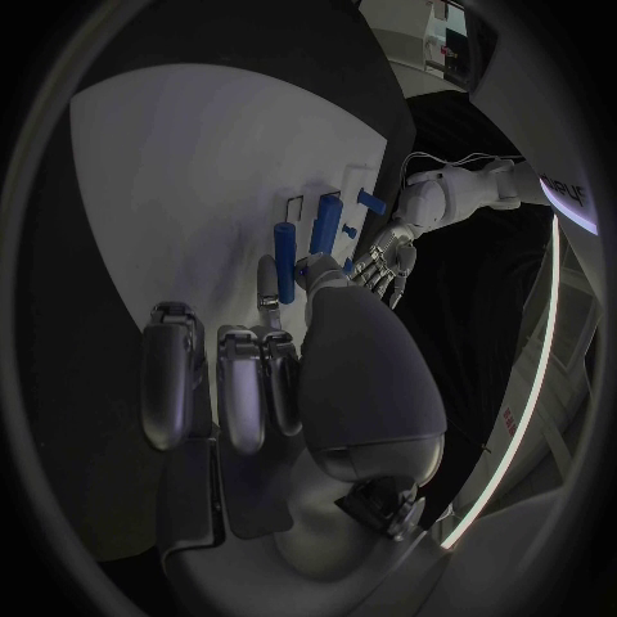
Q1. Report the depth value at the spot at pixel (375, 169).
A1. 10.1 inches.

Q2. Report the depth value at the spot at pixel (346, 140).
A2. 6.0 inches.

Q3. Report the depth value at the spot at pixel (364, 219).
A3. 12.7 inches.

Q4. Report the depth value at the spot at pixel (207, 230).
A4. 3.5 inches.

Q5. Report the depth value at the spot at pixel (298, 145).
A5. 4.4 inches.

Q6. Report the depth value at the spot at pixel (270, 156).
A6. 3.9 inches.

